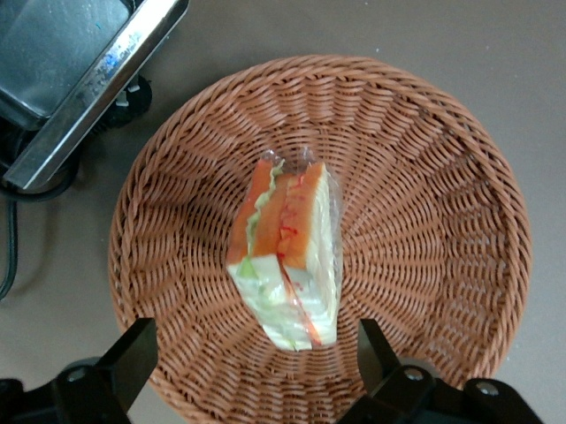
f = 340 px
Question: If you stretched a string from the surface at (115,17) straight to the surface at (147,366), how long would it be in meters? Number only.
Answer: 0.216

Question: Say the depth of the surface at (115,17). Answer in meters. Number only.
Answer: 0.223

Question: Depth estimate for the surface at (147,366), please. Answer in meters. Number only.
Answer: 0.139

